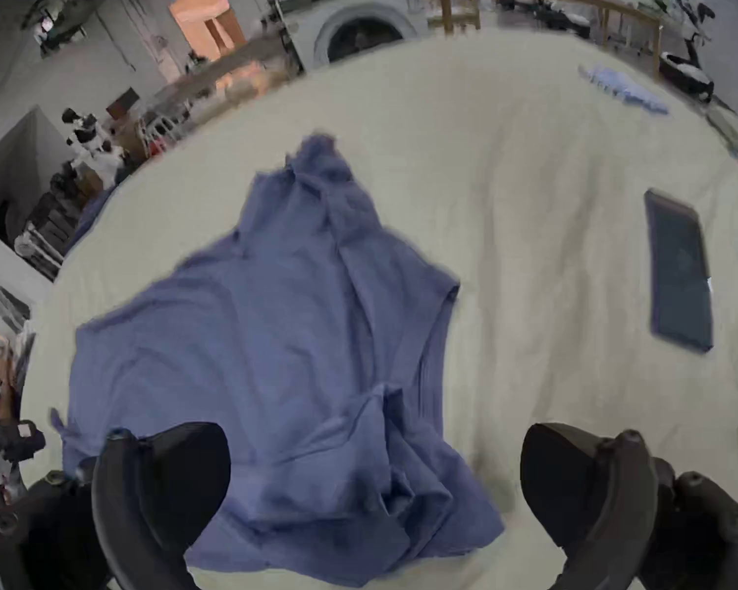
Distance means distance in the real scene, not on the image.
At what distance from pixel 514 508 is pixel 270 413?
0.195 meters

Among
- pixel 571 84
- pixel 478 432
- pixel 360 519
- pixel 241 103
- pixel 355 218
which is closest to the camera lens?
pixel 360 519

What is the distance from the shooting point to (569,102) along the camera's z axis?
288mm

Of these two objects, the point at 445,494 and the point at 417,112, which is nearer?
the point at 445,494

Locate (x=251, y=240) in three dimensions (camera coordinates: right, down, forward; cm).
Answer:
(-13.6, -6.4, 30.3)

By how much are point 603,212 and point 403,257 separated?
0.207 metres

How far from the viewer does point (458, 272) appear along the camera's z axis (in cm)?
22.1

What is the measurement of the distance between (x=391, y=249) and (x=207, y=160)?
0.545 meters

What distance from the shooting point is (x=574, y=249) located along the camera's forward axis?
196mm

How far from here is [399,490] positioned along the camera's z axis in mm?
132

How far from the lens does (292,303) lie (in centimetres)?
25.1

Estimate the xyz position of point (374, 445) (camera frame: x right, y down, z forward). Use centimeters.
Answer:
(0.3, 10.0, 16.9)

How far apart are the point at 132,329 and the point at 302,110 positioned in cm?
50.9

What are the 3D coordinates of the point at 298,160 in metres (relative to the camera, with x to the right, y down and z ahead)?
(-0.086, -0.163, 0.306)

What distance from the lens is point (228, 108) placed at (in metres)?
1.231

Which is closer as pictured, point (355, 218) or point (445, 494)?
point (445, 494)

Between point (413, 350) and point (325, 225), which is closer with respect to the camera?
point (413, 350)

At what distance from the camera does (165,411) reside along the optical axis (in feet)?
0.782

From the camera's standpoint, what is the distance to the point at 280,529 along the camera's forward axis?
0.147 meters

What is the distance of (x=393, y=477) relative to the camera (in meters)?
0.140

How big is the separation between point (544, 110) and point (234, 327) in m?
0.487

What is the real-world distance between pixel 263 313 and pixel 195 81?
1506 mm

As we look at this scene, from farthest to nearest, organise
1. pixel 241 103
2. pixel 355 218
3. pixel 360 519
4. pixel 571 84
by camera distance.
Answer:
pixel 241 103, pixel 571 84, pixel 355 218, pixel 360 519
